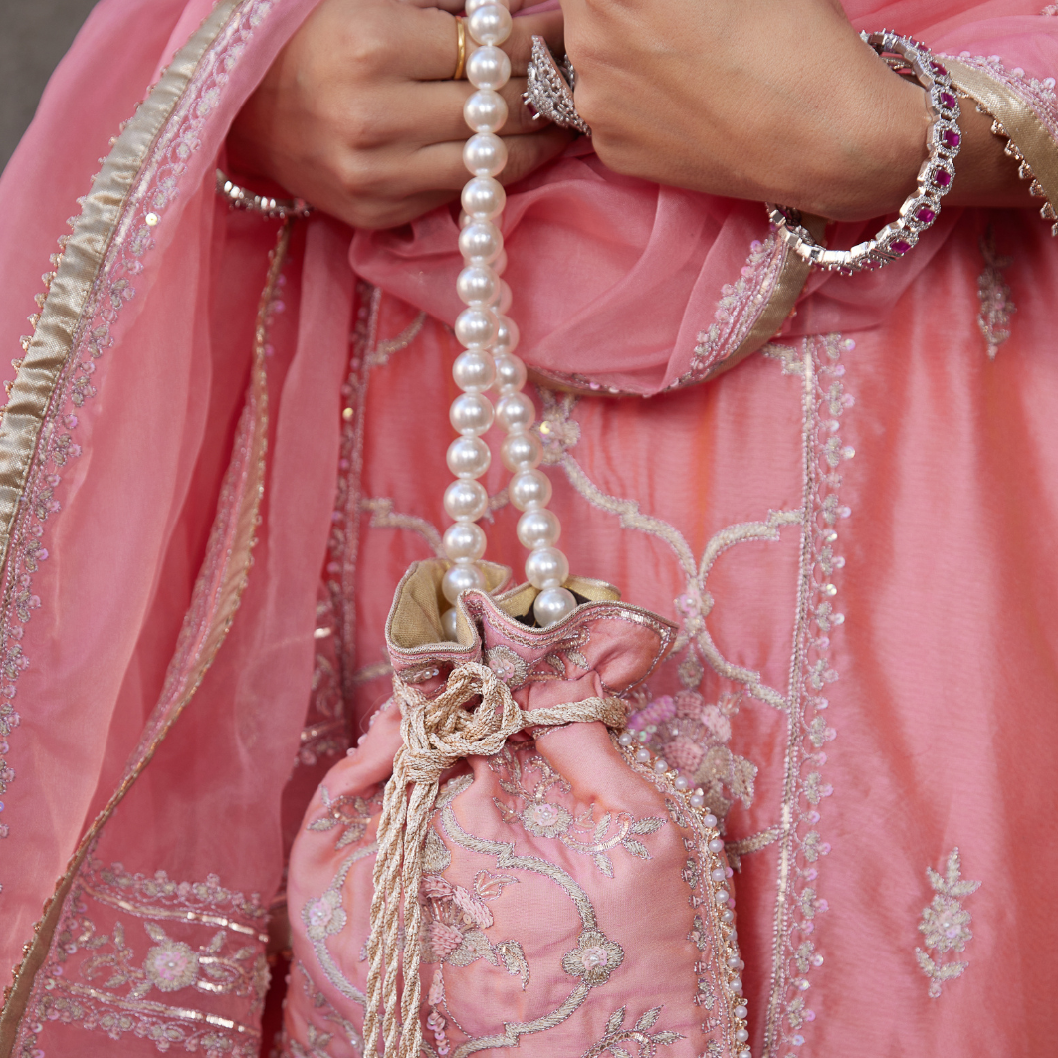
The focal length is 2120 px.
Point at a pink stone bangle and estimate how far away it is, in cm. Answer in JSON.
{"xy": [926, 177], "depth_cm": 48.2}
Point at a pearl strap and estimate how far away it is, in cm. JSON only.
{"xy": [493, 351], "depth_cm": 52.3}
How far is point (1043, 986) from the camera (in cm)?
48.8
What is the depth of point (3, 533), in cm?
51.1
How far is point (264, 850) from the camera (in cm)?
53.2
